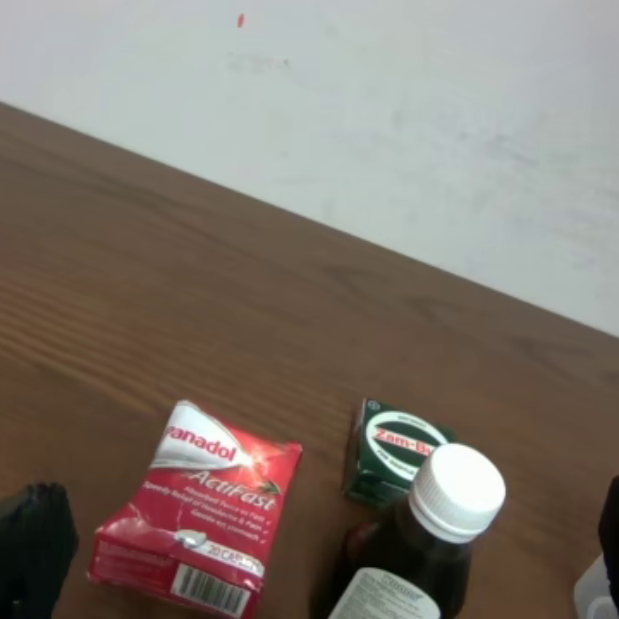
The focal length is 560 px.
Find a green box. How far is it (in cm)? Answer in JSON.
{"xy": [394, 441], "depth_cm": 33.2}
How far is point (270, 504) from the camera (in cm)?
25.3
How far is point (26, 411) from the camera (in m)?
0.30
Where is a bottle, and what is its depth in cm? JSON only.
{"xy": [406, 556], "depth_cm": 20.4}
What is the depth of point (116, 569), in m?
0.23
